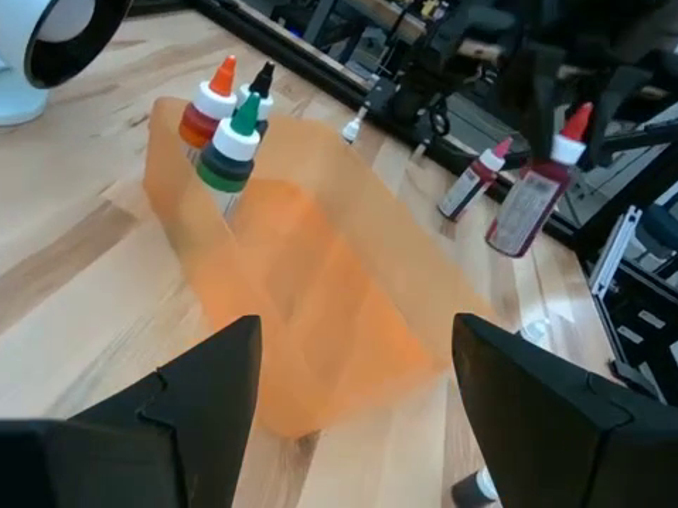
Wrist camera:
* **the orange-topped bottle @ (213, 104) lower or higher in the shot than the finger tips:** higher
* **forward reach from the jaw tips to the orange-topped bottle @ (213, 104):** 23 centimetres
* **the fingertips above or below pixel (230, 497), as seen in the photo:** above
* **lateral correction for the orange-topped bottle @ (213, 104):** left
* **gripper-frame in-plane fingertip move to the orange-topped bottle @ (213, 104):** 8 centimetres to the left; 5 centimetres up
